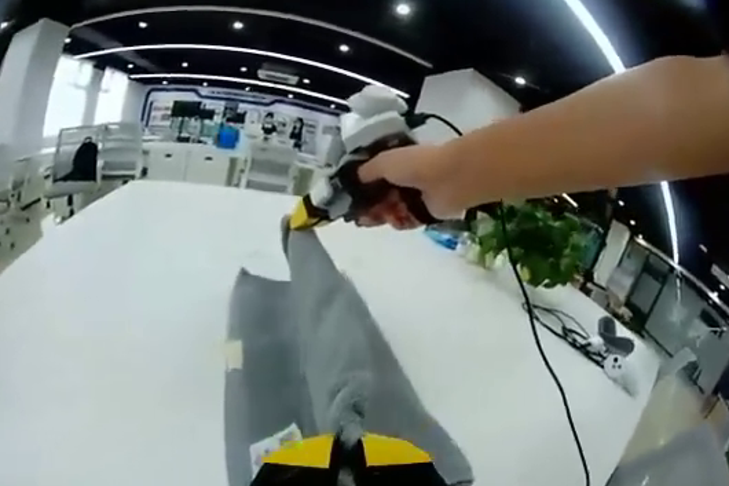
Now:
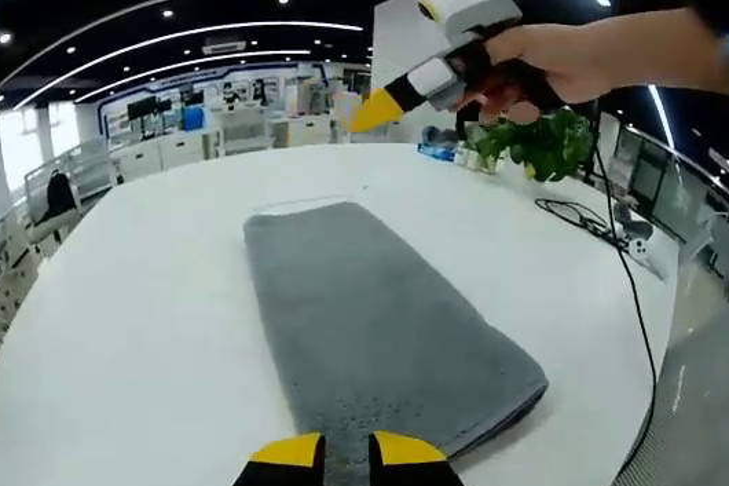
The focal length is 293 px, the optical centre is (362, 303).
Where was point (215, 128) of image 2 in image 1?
[244, 154]
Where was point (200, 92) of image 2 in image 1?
[242, 113]
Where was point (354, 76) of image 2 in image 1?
hidden
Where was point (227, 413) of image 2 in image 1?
[176, 433]
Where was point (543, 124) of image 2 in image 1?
[548, 229]
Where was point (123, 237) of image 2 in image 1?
[129, 236]
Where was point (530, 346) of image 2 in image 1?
[469, 445]
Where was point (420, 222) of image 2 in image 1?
[401, 307]
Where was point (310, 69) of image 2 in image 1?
hidden
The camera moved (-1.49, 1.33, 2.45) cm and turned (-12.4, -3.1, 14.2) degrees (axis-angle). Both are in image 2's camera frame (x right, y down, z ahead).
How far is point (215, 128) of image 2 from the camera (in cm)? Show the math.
Match in image 1: (244, 154)
Lens distortion: too large to triangulate
Depth by eye ≈ 200.2 cm
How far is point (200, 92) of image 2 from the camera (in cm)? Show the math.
Match in image 1: (242, 113)
Lens distortion: too large to triangulate
Depth by eye ≈ 370.2 cm
